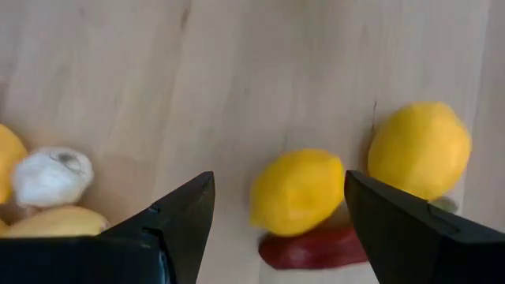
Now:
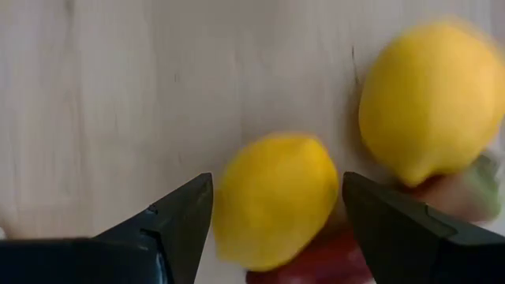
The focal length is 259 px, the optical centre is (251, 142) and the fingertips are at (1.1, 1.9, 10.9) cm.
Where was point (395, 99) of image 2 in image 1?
[396, 146]
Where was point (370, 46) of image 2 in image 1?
[391, 103]
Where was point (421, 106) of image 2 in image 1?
[411, 156]
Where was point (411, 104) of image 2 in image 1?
[405, 153]
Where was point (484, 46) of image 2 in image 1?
[459, 127]
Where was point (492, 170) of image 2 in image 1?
[453, 210]
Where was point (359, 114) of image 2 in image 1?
[369, 152]
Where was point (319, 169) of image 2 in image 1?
[335, 178]
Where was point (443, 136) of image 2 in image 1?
[420, 178]
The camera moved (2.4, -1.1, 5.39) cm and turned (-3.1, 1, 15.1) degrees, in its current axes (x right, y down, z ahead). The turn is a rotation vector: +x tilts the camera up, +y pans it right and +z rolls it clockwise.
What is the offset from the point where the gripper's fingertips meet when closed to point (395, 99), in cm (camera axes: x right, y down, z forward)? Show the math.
In image 1: (396, 146)
Lens distortion: small
With the camera's turn undone = (396, 146) rotated by (3.1, -1, -15.1) degrees = (385, 95)
Disparity in x = 385 - 395 = -10 px
Pixels from centre = 385 - 251 = 134 px
Depth = (focal length * move right - pixels from centre * move ahead) / disparity = (259 * 2.4 - 134 * 5.39) / (-10) = (621.6 - 722.26) / (-10) = -100.66 / (-10) = 10.1 cm
Right of the camera = (x - centre x) * depth / focal length = (395 - 251) * 10.1 / 259 = 5.6 cm
Down from the camera = (y - centre y) * depth / focal length = (99 - 142) * 10.1 / 259 = -1.7 cm
From the fingertips = (right, down, depth) - fingertips = (5.6, -1.7, 10.1) - (1.1, 1.9, 10.9) = (4.5, -3.6, -0.8) cm
Would the fingertips close on that exact spot? no
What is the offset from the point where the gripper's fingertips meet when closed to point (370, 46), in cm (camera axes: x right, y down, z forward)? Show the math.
In image 1: (391, 103)
Lens distortion: small
With the camera's turn undone = (391, 103) rotated by (3.1, -1, -15.1) degrees = (370, 54)
Disparity in y = 54 - 46 = 8 px, too small to triangulate
Depth ≈ 14.4 cm
Right of the camera = (x - centre x) * depth / focal length = (370 - 251) * 14.4 / 259 = 6.6 cm
Down from the camera = (y - centre y) * depth / focal length = (46 - 142) * 14.4 / 259 = -5.3 cm
From the fingertips = (right, down, depth) - fingertips = (6.6, -5.3, 14.4) - (1.1, 1.9, 10.9) = (5.5, -7.2, 3.5) cm
Would the fingertips close on that exact spot? no
